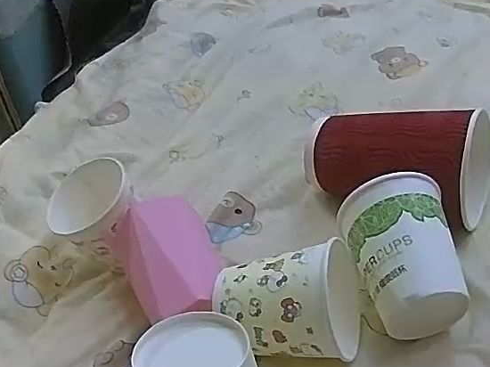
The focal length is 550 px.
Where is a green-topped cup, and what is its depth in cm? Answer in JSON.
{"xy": [402, 256], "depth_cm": 30.1}
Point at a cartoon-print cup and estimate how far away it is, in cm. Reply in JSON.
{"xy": [290, 301], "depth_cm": 28.4}
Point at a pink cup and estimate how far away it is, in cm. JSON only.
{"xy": [170, 261], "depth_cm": 33.1}
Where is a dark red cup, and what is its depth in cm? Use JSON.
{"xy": [397, 163], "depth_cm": 36.2}
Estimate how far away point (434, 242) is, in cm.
30.4
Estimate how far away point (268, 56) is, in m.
0.654
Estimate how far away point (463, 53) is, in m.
0.581
